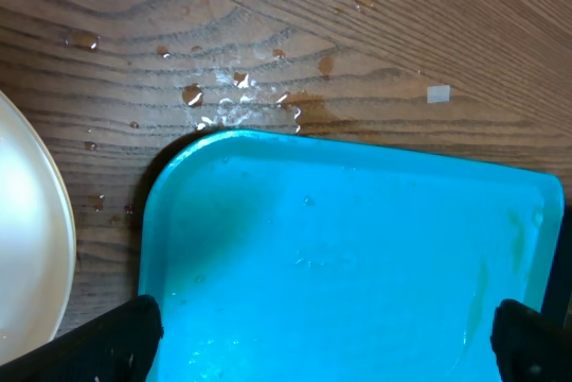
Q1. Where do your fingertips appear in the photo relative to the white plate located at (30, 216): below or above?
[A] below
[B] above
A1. A

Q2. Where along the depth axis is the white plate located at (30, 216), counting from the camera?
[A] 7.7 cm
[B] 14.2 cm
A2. B

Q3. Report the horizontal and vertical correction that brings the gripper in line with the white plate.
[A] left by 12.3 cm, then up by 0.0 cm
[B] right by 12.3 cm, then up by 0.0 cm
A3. A

